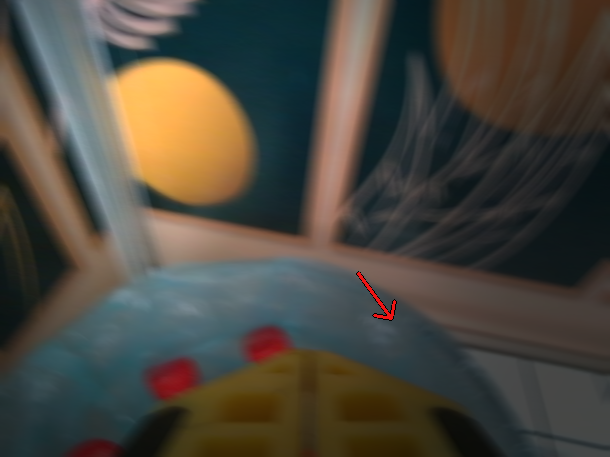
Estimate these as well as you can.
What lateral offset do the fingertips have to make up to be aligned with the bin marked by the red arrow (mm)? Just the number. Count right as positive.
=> 50
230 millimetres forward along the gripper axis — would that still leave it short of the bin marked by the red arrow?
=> no
